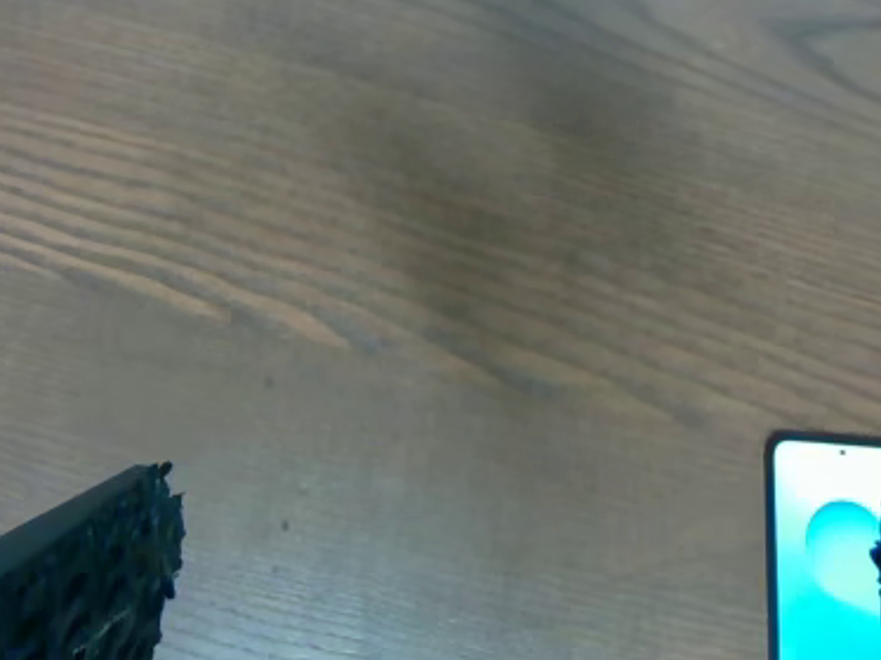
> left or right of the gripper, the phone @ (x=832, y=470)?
right
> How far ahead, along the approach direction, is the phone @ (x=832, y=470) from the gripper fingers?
21.8 cm
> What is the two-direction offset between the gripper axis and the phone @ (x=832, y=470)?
right by 14.5 cm, down by 19.3 cm
